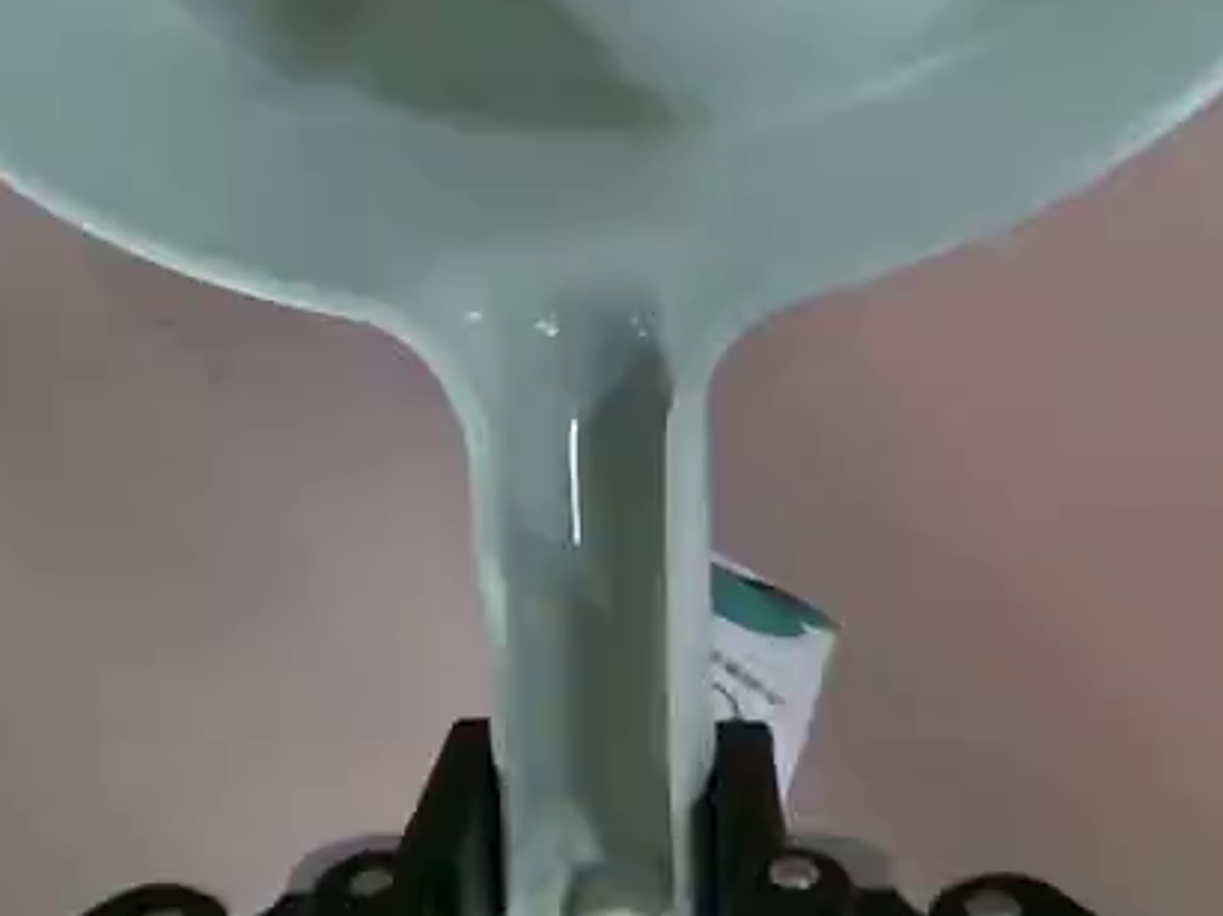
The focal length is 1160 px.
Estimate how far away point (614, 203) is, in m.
0.176
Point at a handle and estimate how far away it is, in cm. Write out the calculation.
Position in the image: (581, 426)
Edge pixels: (496, 692), (706, 674)
Span in the image = √((706 - 496)² + (692 - 674)²) = 211 px
True span ≈ 2.7 cm
Distance from the camera = focal length · true span / span in the image = 1160 · 2.7 / 211 = 14.8 cm
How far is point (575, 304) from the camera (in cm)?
15.1
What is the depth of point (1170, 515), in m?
0.430
